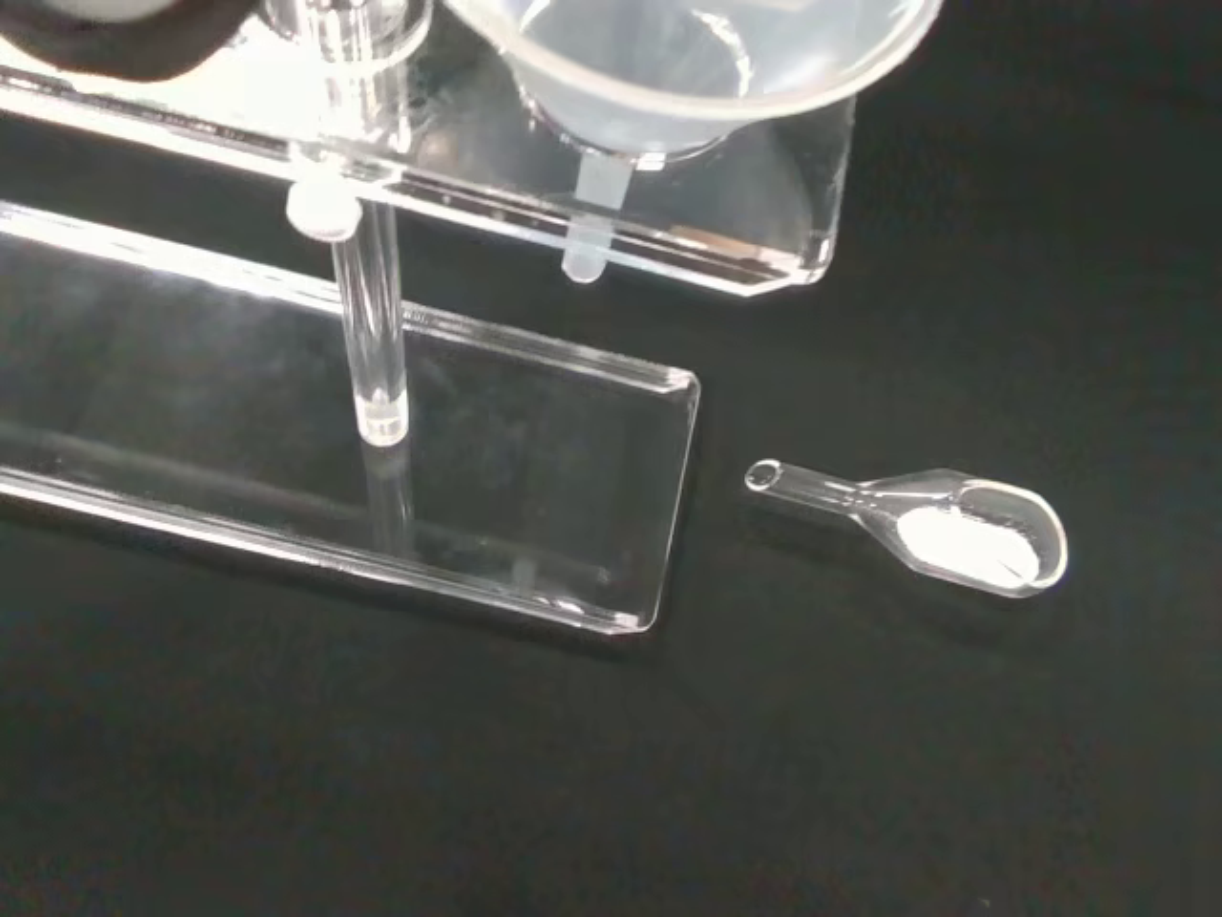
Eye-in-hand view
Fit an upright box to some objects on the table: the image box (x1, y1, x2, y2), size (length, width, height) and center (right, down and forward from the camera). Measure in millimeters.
1. glass scoop: [745, 460, 1067, 598], [104, 31, 16], [97, 19, 385] mm

